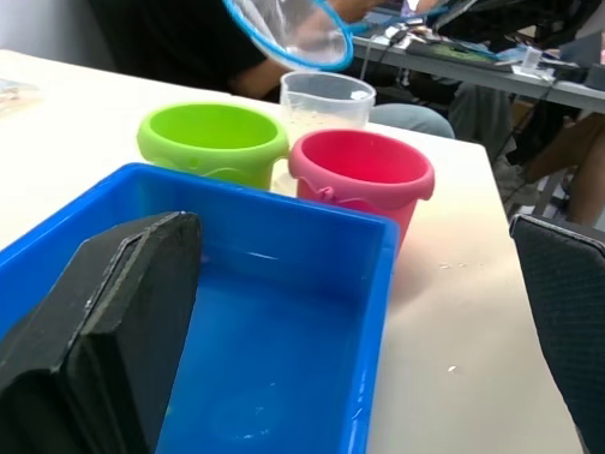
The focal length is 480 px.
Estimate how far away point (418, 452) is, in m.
0.249
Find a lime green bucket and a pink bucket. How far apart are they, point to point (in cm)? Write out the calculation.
Lime green bucket: pixel (186, 148), depth: about 32.6 cm
Pink bucket: pixel (345, 162), depth: about 39.8 cm
Gap in the image plane: about 11.1 cm
Depth gap = 39.8 - 32.6 = 7.2 cm
Total distance = sqrt(gap in the image plane^2 + depth gap^2) = sqrt(11.1^2 + 7.2^2) = 13.2 cm
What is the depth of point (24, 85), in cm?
62.0
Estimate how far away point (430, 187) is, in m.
0.344
